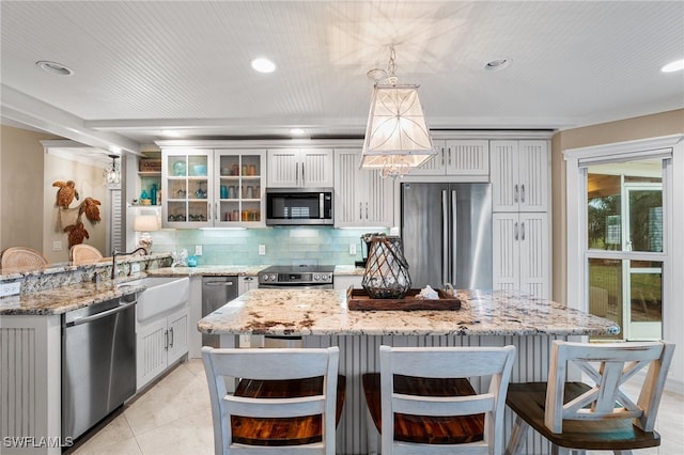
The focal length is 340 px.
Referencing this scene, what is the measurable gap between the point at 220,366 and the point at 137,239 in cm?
388

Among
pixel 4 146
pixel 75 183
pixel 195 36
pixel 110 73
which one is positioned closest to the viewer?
pixel 195 36

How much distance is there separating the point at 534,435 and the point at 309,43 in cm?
254

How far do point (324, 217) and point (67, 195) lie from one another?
396 centimetres

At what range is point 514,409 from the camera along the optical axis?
54.7 inches

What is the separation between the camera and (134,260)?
137 inches

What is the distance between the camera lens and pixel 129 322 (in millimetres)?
2576

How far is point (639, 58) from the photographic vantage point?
2.23 m

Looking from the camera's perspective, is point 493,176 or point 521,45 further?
point 493,176

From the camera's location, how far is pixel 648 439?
1.18 metres

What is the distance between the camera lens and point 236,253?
14.0 feet

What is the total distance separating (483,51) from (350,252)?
265cm

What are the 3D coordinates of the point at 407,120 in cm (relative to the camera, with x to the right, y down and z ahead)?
(32, -52, 162)

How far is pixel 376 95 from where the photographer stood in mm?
1675

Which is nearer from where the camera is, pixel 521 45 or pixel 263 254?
pixel 521 45

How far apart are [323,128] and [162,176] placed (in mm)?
2017

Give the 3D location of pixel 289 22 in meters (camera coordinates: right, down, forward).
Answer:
(-0.29, -1.12, 1.83)

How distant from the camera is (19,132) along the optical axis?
4406mm

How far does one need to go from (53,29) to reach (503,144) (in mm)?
3945

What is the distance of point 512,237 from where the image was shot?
12.4ft

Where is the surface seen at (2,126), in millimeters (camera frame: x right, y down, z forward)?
(-4233, -1260, 4191)

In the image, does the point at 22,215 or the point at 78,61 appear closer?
the point at 78,61

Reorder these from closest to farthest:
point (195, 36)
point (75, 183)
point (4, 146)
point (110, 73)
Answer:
point (195, 36) < point (110, 73) < point (4, 146) < point (75, 183)
